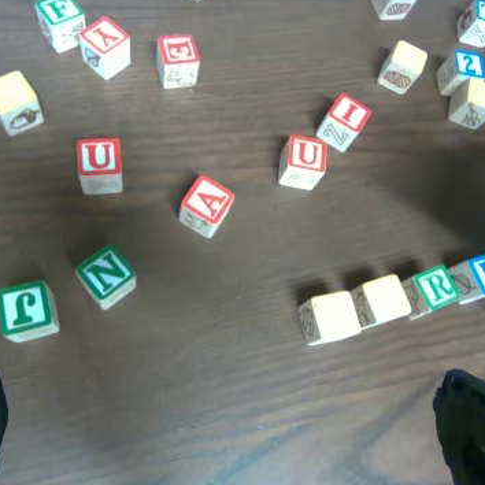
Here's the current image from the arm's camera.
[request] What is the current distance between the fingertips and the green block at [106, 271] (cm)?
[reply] about 20.7 centimetres
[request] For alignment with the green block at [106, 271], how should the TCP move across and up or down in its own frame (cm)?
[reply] left: 7.1 centimetres / down: 7.4 centimetres
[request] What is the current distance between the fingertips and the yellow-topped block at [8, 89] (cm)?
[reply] about 30.9 centimetres
